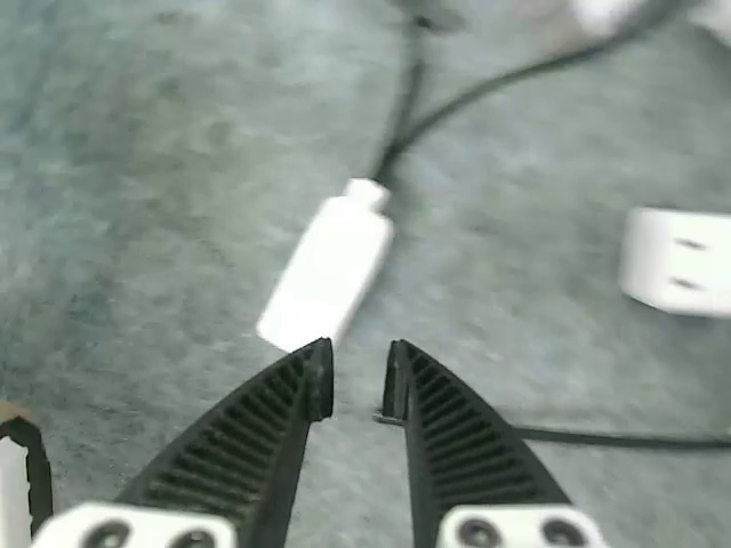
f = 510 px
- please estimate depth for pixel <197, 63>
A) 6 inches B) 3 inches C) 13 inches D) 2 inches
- A) 6 inches
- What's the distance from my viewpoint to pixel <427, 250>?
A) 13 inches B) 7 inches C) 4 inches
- B) 7 inches
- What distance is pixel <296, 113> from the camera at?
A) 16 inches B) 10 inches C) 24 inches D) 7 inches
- D) 7 inches
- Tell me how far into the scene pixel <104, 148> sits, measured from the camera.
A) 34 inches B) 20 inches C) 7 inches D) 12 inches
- C) 7 inches
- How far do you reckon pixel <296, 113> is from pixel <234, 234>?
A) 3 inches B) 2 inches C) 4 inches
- B) 2 inches
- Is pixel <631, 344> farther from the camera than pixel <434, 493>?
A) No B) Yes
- B) Yes
